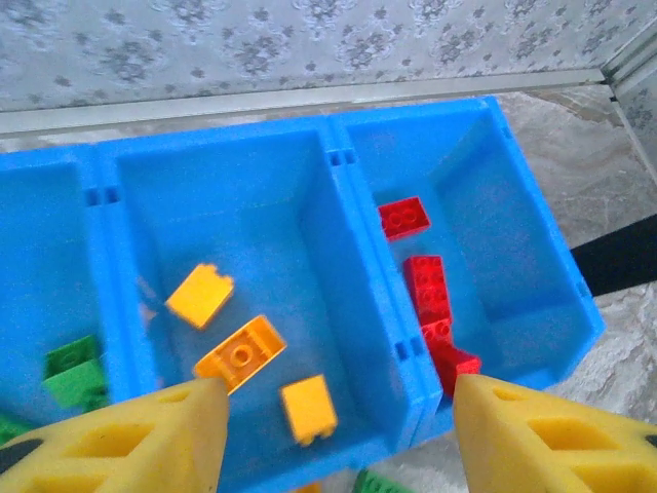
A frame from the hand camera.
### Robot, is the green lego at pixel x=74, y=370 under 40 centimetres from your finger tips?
yep

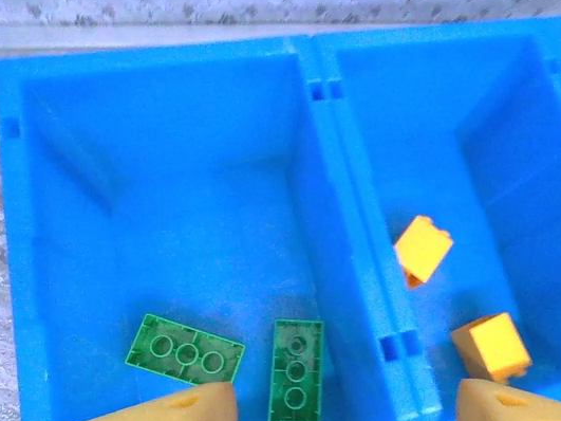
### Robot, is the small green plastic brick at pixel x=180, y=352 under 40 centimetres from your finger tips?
yep

